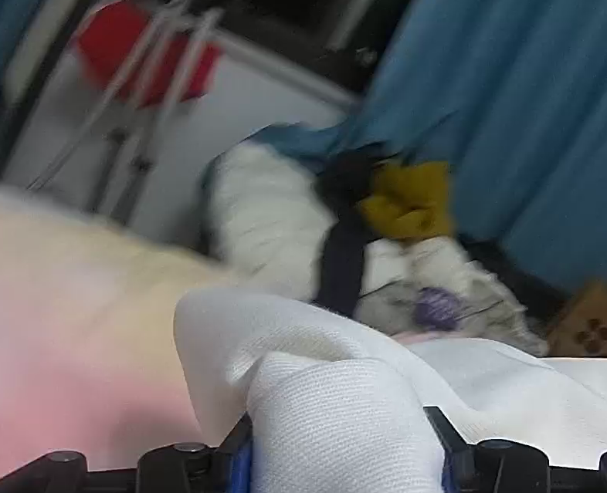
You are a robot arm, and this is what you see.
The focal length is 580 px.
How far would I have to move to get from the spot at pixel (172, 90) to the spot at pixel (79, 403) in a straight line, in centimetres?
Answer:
110.1 centimetres
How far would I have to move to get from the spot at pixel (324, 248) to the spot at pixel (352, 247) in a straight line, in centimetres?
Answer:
7.1 centimetres
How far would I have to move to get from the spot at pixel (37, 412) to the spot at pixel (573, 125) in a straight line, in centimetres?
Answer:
186.7 centimetres
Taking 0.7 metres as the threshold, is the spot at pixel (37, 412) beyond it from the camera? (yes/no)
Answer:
no
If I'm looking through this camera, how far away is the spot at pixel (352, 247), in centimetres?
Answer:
134.6 centimetres
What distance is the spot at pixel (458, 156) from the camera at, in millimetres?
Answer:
1825 millimetres
